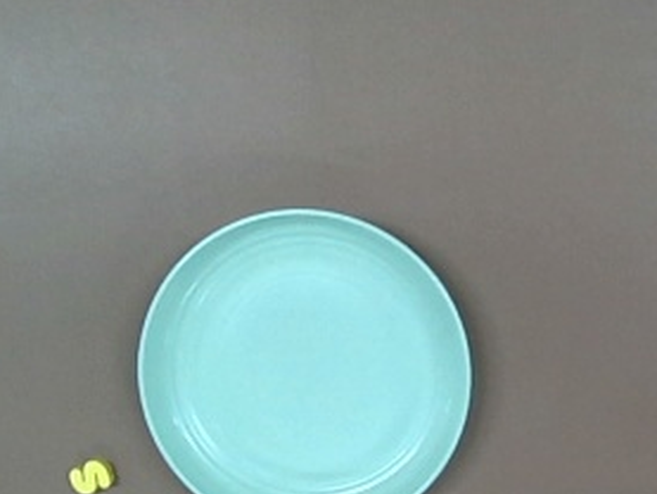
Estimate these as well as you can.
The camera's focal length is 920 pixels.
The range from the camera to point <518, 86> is 545 millimetres.
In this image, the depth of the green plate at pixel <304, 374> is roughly 567 millimetres.
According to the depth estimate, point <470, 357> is 557 millimetres from the camera.
